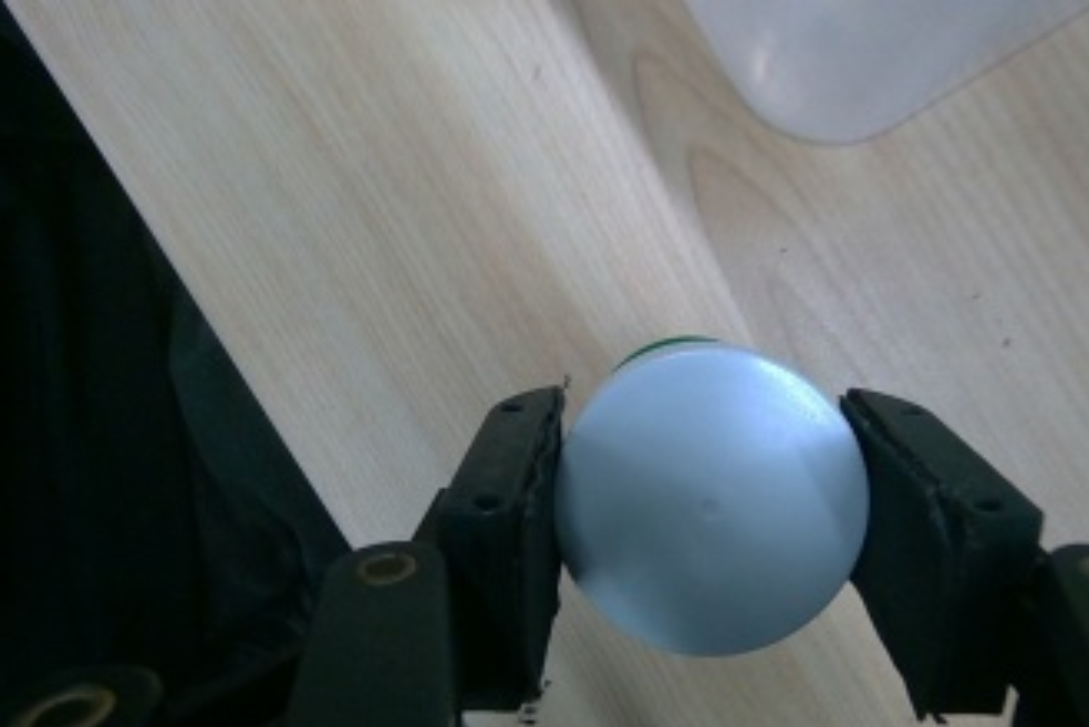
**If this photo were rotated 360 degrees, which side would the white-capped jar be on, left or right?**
Right

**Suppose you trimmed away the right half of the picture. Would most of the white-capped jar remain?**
No

